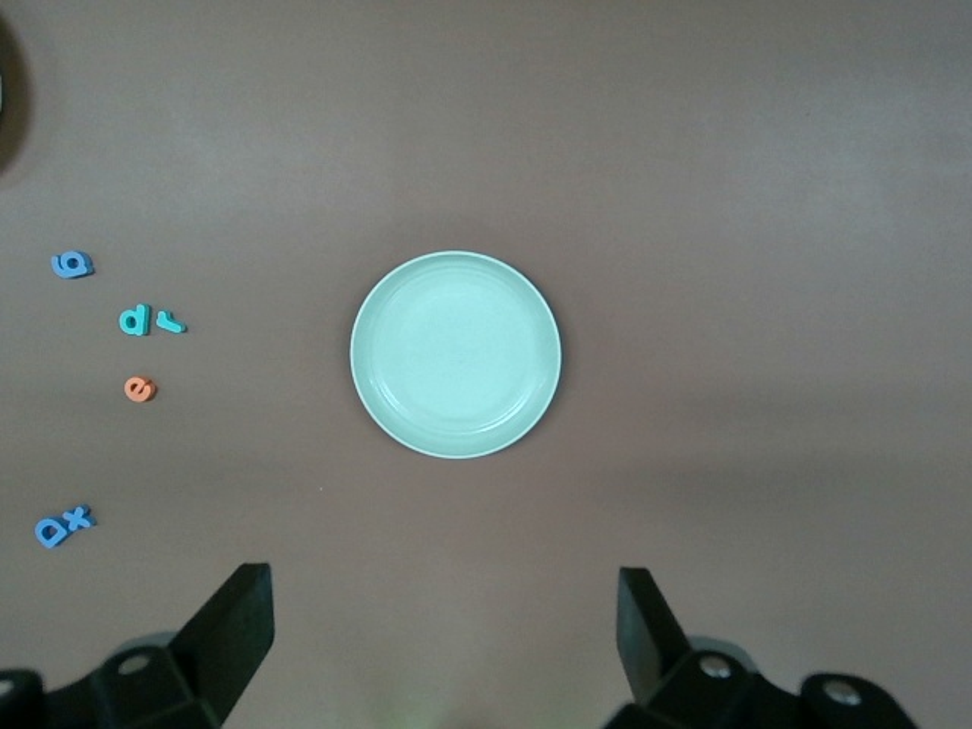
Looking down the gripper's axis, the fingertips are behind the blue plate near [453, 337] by 41.4 cm.
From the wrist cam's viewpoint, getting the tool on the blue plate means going up.
